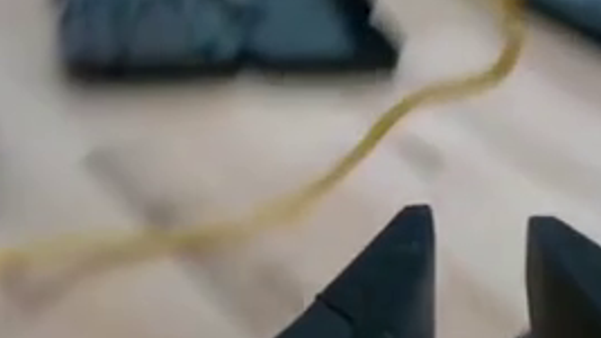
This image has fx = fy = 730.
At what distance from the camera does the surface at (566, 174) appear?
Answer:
37.1 cm
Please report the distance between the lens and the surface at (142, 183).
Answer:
32.8 cm
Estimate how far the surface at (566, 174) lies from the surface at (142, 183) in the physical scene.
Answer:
21.1 cm
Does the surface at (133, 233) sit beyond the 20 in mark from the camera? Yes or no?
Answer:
no
